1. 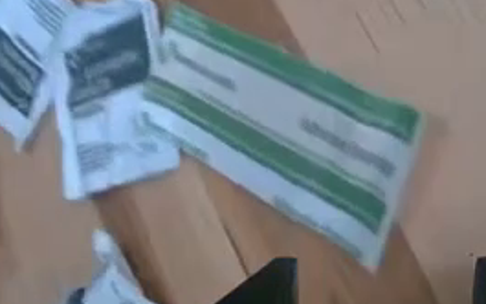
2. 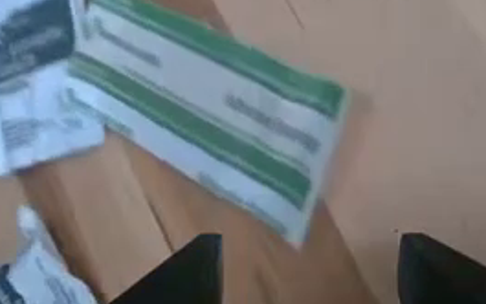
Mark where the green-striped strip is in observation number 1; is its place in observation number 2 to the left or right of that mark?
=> left
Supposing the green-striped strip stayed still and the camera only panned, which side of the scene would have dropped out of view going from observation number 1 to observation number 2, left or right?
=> left
